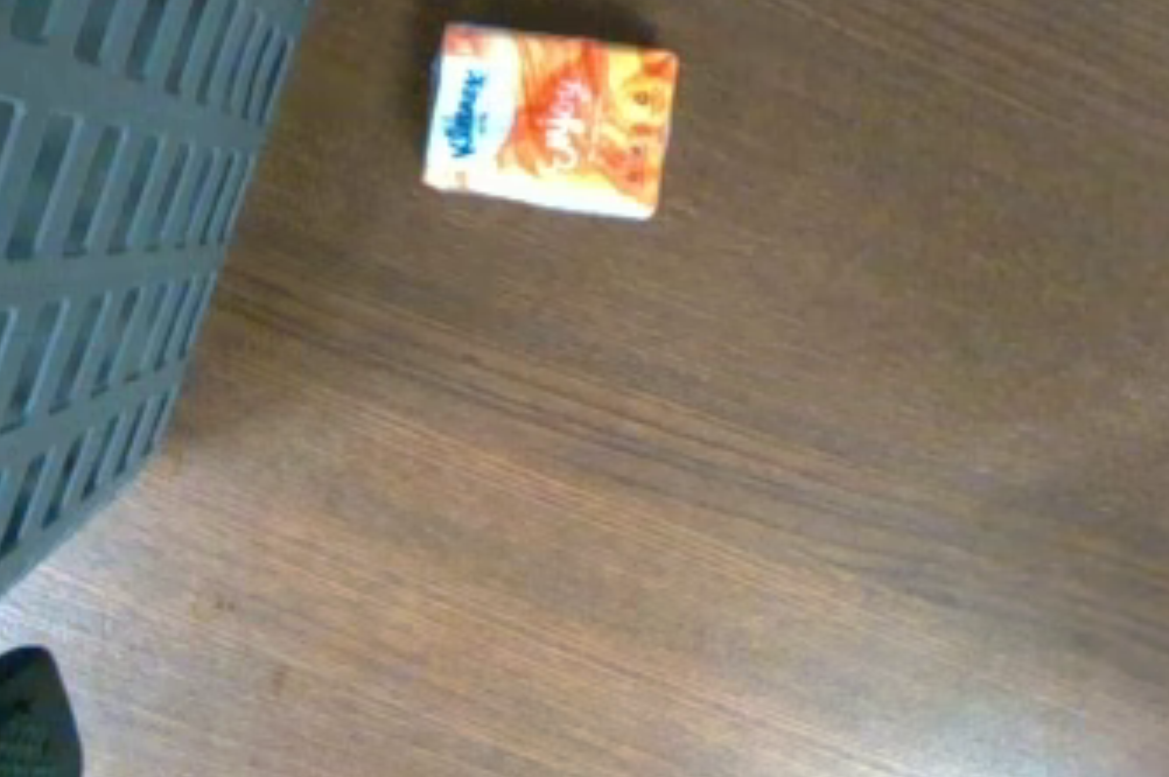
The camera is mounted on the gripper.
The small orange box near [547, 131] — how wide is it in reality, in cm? 7.3 centimeters
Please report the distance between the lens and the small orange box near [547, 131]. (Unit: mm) 358 millimeters
